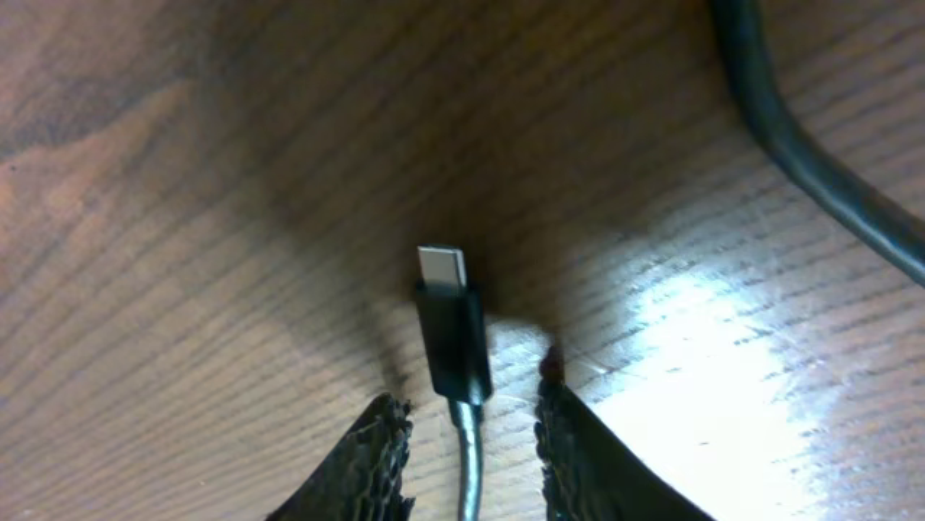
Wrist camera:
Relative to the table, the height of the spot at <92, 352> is 0.0 centimetres.
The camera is 7.1 centimetres above the table.
